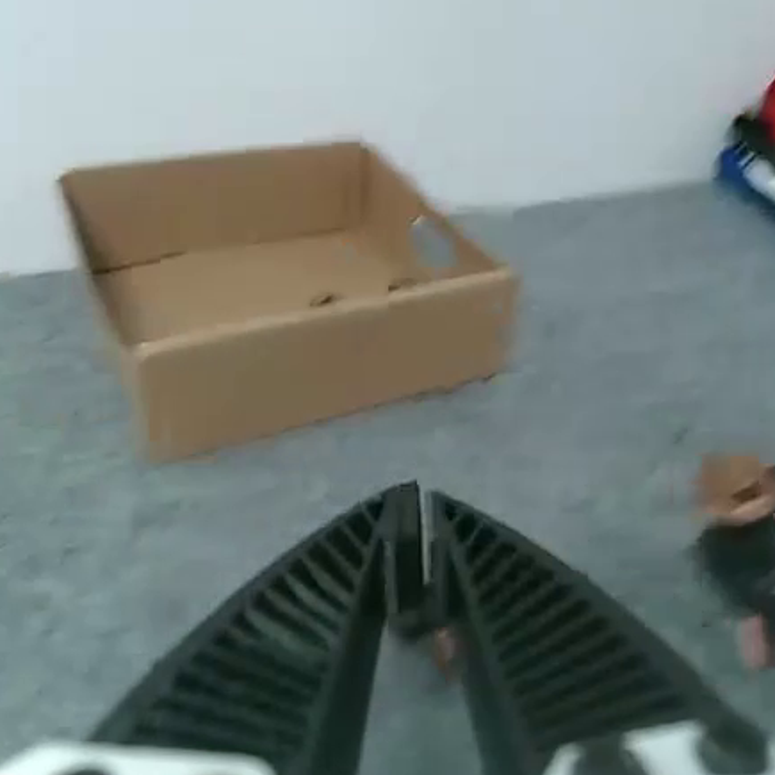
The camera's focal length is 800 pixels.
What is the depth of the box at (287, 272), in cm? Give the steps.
Physical size ≈ 20.5 cm
Opposite edges: (104, 320), (457, 228)
Size in the image = √((457 − 104)² + (320 − 228)²) = 365 px
Depth = focal length × physical size / size in the image = 800 × 20.5 / 365 = 44.9 cm
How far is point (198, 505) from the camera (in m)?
0.352
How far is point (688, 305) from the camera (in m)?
0.540
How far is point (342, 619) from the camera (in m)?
0.097
